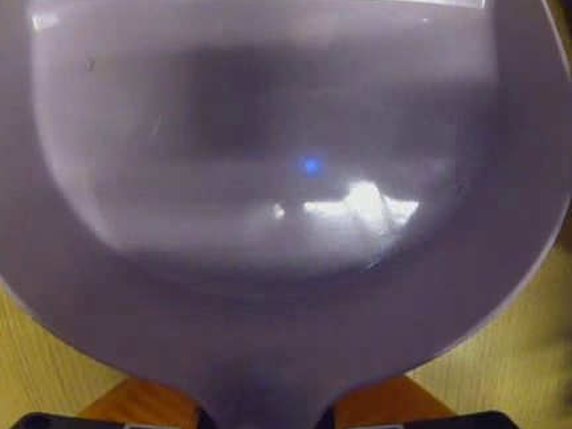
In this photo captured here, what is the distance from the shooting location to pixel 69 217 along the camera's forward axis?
0.453 ft

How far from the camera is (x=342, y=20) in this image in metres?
0.132

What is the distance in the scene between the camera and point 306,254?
0.471ft

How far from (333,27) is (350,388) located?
12.9cm

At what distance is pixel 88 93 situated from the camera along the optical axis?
5.40 inches

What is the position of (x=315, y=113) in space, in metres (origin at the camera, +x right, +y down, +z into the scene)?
(0.010, -0.039, 0.141)

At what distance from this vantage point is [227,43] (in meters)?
0.135

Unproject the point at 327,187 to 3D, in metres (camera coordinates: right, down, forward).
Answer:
(0.014, -0.010, 0.143)

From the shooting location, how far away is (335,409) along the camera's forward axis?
0.307ft

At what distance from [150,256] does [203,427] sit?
2.90 inches

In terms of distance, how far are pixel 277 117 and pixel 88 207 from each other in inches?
3.05

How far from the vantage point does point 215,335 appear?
12.4 centimetres

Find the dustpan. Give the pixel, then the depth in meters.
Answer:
[265,138], 0.142 meters

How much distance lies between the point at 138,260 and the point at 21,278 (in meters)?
0.044

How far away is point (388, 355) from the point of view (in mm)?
110
